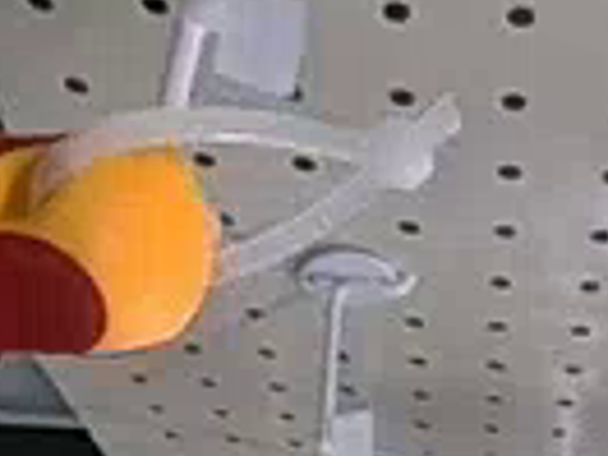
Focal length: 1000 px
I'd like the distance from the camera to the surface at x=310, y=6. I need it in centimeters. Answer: Somewhere near 23.7 cm.
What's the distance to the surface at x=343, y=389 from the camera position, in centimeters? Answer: It's about 40.5 cm away.
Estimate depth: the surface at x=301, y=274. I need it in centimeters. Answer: The depth is 32.9 cm.
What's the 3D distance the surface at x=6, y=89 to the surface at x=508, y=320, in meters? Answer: 0.177 m
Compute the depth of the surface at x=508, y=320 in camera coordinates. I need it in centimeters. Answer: 34.2 cm or so.
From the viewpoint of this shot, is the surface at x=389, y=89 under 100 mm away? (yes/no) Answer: no
